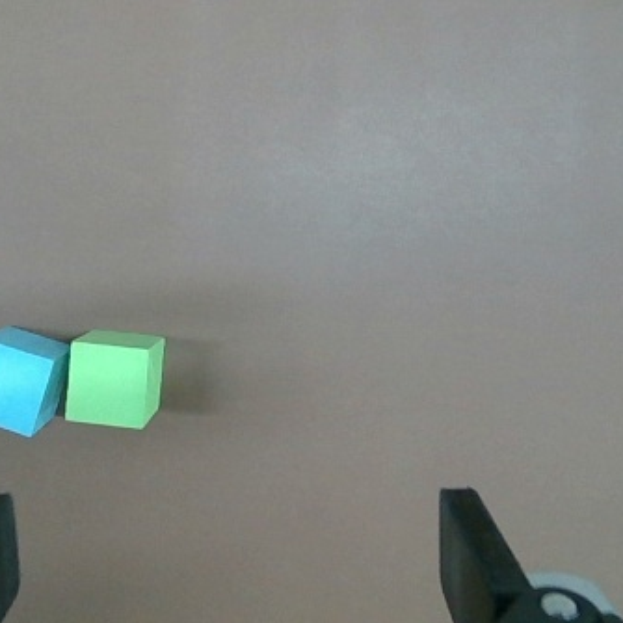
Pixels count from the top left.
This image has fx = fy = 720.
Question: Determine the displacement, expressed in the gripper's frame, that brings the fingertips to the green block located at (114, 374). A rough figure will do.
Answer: 11 cm to the left, 8 cm down and 37 cm forward

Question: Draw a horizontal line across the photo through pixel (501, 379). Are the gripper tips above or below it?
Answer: below

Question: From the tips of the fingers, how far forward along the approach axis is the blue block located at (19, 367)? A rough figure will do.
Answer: 37 cm

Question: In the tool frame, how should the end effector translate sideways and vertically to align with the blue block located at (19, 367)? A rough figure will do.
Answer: 18 cm to the left and 8 cm down

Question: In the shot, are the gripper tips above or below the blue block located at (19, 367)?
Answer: below

